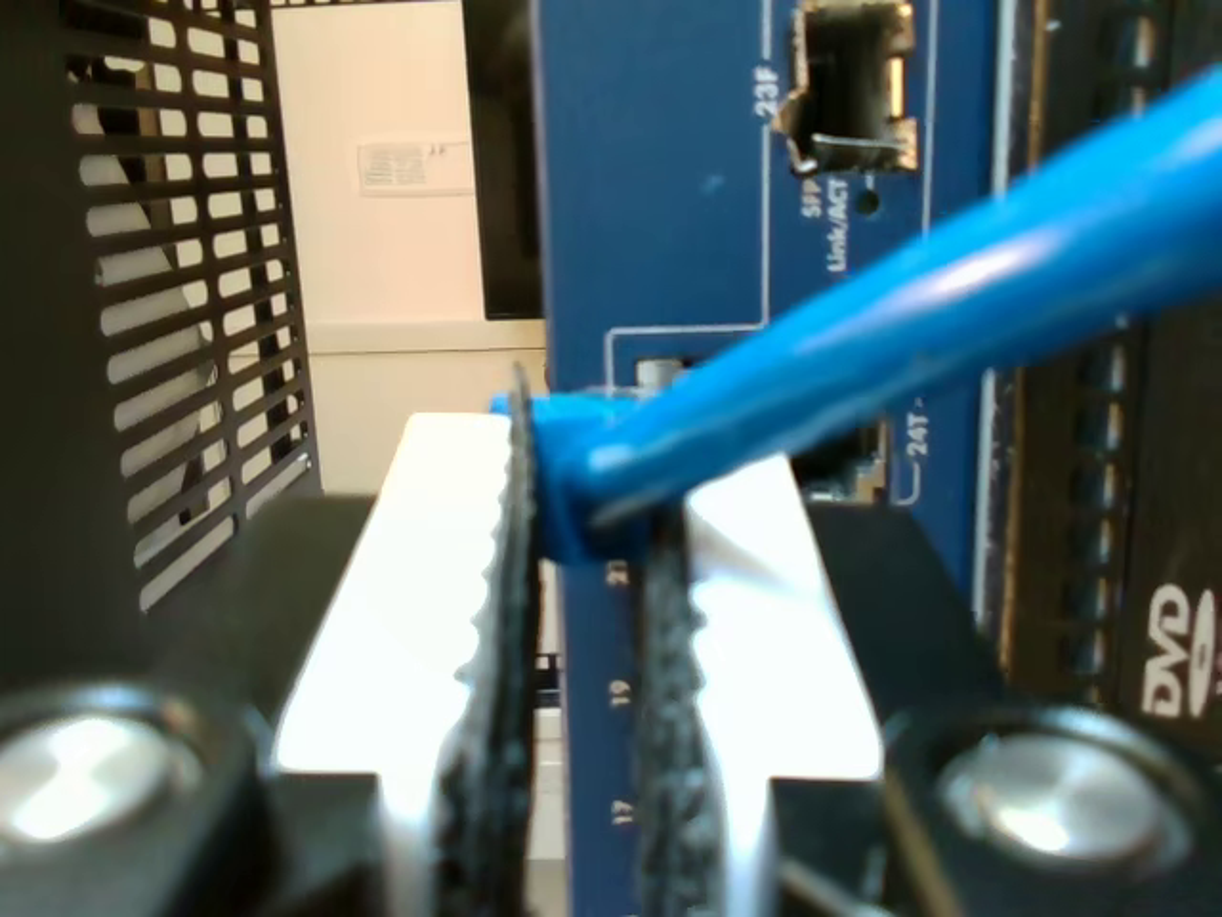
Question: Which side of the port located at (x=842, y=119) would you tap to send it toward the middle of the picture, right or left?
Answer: Right

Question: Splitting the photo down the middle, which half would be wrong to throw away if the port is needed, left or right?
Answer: Right

